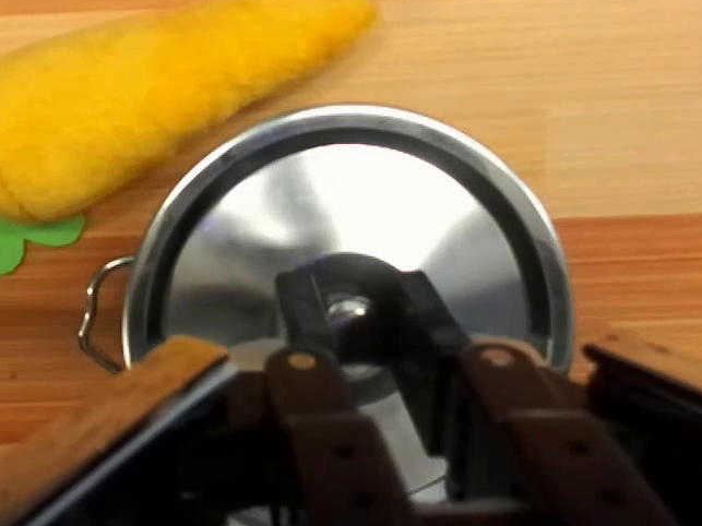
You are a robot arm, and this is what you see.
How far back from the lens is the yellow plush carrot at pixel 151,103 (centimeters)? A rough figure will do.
about 18 centimeters
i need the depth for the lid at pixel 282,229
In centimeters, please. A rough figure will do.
about 18 centimeters
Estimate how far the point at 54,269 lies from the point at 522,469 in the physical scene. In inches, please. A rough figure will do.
about 6 inches
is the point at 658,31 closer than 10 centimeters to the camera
no
